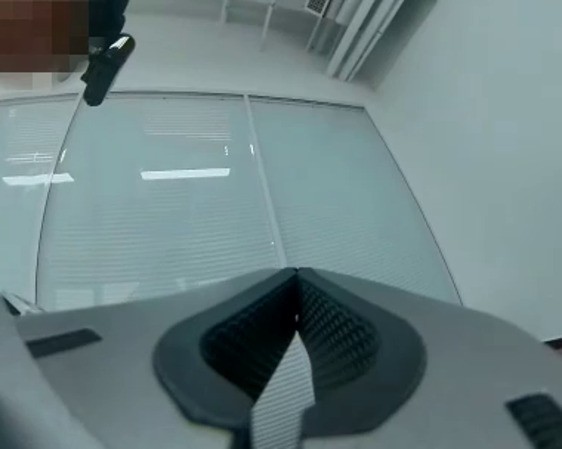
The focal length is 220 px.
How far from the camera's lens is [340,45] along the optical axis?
1452 millimetres

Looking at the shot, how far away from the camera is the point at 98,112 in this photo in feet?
3.375

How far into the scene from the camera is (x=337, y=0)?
113.8 centimetres

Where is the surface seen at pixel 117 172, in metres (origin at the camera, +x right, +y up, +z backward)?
(-0.817, 0.215, -0.977)

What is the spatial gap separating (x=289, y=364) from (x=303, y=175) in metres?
0.950

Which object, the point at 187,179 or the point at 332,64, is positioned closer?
the point at 187,179

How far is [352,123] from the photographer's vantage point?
1588mm

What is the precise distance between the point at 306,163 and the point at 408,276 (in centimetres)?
91.5

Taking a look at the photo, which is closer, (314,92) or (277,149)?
(277,149)

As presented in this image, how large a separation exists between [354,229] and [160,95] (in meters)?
1.456

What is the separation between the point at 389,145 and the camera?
5.245 ft

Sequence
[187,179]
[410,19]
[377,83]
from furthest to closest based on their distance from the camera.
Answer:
[377,83], [410,19], [187,179]

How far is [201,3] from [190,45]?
1.971 feet

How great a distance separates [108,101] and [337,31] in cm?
212.1

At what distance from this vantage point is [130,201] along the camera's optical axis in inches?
37.70

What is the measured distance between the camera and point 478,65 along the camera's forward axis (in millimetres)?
882

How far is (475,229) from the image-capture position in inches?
45.96

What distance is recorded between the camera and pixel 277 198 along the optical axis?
117.7 cm

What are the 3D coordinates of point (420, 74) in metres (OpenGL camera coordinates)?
(1.137, 1.162, -1.319)

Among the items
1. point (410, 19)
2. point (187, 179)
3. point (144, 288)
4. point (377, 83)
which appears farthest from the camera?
point (377, 83)

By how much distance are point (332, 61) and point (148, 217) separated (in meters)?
1.907

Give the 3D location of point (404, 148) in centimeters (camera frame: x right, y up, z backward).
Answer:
(104.1, 60.1, -162.8)

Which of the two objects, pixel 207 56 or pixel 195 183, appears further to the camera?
pixel 207 56
